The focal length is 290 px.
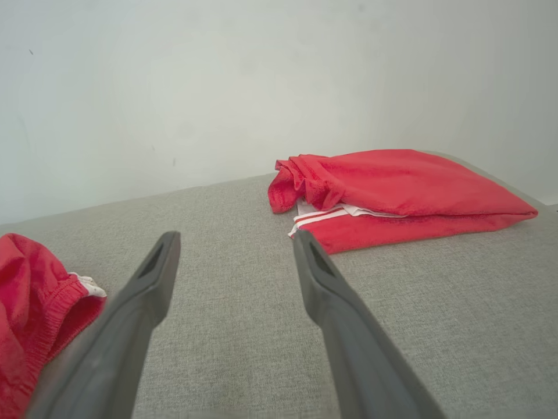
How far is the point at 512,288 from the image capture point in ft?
0.670

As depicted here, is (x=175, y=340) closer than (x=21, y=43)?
Yes

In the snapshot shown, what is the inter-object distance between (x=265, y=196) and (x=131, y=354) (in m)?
0.296

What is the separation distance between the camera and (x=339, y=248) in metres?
0.241

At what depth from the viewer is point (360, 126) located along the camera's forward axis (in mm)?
560

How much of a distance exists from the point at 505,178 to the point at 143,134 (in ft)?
2.434

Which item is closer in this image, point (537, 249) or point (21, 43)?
point (537, 249)

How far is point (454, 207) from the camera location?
255mm

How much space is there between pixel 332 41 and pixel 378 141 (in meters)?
0.195

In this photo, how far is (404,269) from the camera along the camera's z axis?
22.7 centimetres

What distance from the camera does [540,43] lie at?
0.522 meters

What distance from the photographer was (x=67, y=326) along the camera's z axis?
189mm

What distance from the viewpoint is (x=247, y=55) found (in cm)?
48.5

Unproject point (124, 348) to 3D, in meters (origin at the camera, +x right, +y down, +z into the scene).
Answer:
(-0.036, 0.032, 0.060)

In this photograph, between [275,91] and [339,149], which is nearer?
[275,91]

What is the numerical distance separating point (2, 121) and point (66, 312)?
0.520 meters

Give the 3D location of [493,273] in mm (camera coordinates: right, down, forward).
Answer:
(155, 47, 217)
